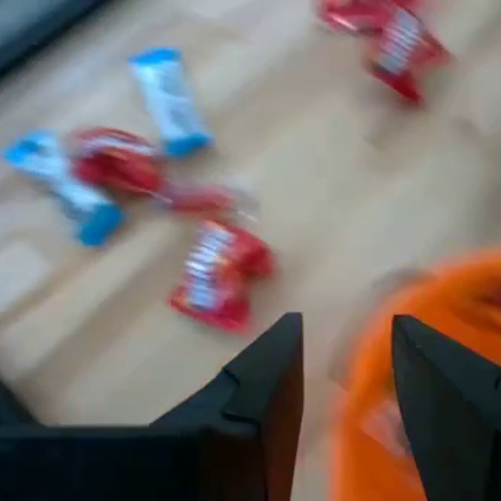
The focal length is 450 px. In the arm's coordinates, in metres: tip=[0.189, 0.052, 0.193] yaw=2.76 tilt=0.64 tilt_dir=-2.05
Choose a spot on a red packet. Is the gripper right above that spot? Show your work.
Red packet: pixel (231, 258)
Spot straight below the gripper: (302, 369)
Offset right in the image ≈ -0.048 m
Offset up in the image ≈ 0.068 m
Image right, in the arm's axes = (cos(yaw), sin(yaw)) = (cos(2.76), sin(2.76)) = (-0.928, 0.372)
Image up, in the arm's axes = (-sin(yaw), cos(yaw)) = (-0.372, -0.928)
Move = offset right × image right + offset up × image up = -0.048 × (-0.928, 0.372) + 0.068 × (-0.372, -0.928) = (0.019, -0.081) m
Target = tip + move = (0.189, 0.052) + (0.019, -0.081) = (0.208, -0.029) m
Distance to move = √(0.019² + (-0.081)²) = 0.083 m
Lined up (within 0.02 m)? 0.083 ≥ 0.02, so no
